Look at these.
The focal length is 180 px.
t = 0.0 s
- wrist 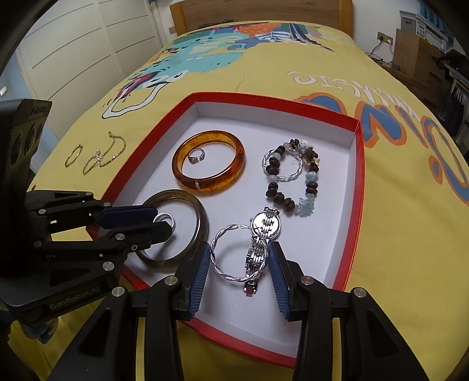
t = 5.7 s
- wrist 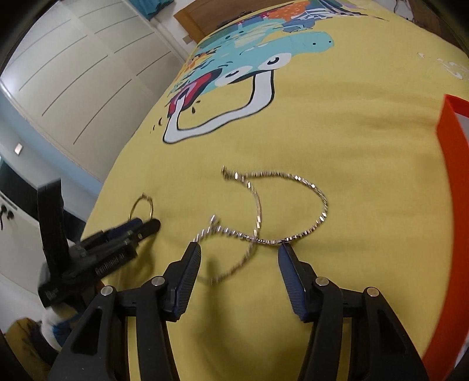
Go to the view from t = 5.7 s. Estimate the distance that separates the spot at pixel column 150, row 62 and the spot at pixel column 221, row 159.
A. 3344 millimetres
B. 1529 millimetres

B.

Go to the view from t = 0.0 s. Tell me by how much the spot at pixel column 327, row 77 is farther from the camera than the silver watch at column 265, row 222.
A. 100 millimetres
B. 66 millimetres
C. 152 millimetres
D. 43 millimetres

C.

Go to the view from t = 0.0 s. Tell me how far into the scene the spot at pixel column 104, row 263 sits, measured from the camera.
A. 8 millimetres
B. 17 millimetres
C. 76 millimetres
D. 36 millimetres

C.

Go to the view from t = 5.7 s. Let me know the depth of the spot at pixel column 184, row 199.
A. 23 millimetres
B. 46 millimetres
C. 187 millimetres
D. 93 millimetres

C.

